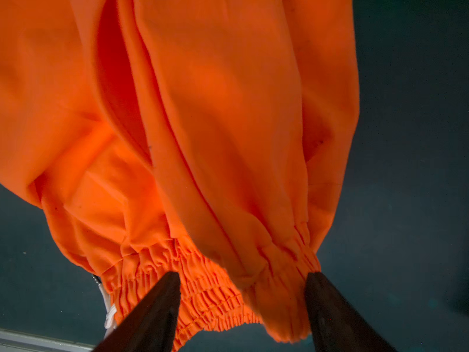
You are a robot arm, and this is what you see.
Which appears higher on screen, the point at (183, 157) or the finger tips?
In the image, the point at (183, 157) appears higher than the finger tips.
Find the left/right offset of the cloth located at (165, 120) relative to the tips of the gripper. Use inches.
Around 1.4 in left.
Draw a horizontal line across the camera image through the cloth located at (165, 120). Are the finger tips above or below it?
In the camera image, the finger tips are below the cloth located at (165, 120).
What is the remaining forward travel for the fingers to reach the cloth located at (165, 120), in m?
About 0.036 m along the axis.
